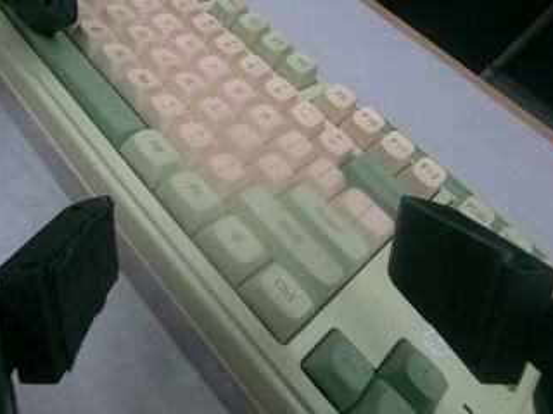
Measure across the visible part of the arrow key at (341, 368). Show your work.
Real size ≈ 1.7 cm
Edges: (320, 390), (358, 352)
Size in the image = sqrt((358 - 320)^2 + (390 - 352)^2) = 54 px
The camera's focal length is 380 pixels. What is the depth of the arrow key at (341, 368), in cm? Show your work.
Depth = focal length * real size / size in the image = 380 * 1.7 / 54 = 12.0 cm
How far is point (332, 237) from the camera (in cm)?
14.2
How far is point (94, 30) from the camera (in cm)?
17.5
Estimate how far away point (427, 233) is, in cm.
8.5
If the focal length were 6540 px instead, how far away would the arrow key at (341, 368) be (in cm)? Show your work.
Depth = focal length * real size / size in the image = 6540 * 1.7 / 54 = 205.9 cm
